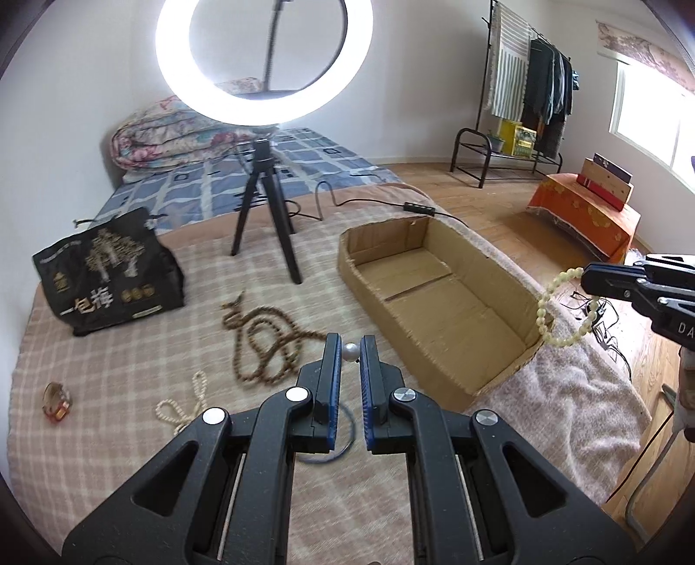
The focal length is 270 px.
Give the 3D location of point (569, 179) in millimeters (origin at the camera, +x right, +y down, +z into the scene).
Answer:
(1472, -629, 1238)

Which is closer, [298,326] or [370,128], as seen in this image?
[298,326]

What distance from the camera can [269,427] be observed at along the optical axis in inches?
2.47

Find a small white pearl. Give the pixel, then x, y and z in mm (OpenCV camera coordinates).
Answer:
(350, 351), at (1, 35, 118)

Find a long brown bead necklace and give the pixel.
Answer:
(261,339)

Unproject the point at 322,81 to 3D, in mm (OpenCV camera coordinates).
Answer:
(-31, -239, 268)

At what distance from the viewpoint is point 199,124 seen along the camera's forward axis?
811 mm

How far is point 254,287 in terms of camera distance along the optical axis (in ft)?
1.180

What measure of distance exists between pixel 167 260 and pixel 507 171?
8.895 ft

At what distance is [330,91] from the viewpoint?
11.08 inches

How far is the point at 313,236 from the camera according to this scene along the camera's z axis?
18.12 inches

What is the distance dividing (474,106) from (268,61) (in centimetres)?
229.2

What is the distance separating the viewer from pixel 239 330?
294 mm

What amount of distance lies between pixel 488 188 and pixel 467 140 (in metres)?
0.475

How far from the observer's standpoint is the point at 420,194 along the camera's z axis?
64.9 centimetres

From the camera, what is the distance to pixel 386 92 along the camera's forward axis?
150.7cm

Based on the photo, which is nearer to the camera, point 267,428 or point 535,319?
point 267,428

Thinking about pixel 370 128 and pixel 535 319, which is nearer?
pixel 535 319

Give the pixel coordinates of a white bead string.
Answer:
[202,392]

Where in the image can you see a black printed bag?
[109,274]

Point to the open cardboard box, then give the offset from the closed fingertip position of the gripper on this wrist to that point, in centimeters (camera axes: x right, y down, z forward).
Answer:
[435, 300], offset (11.6, 0.0, 21.2)

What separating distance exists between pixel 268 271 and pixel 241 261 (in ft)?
0.178

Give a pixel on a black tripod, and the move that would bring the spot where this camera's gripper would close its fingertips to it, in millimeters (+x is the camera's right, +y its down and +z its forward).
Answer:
(273, 204), offset (-98, -126, 208)
